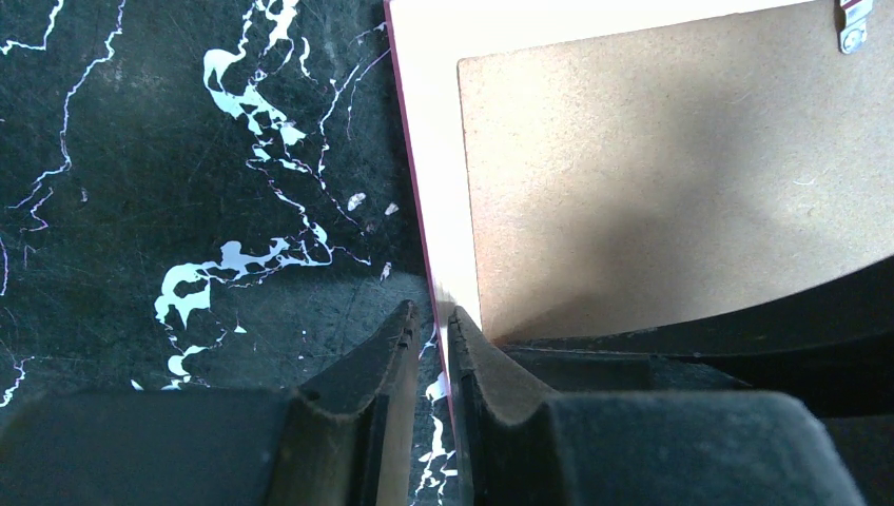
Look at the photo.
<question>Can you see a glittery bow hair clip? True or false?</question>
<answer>false</answer>
